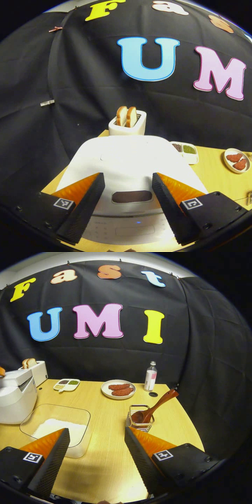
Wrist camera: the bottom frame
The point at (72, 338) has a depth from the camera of 72cm.
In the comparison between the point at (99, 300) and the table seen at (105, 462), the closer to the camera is the table seen at (105, 462).
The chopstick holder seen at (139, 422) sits 34cm from the camera.
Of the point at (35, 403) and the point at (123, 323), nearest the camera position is the point at (35, 403).
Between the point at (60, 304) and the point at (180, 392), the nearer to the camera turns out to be the point at (60, 304).
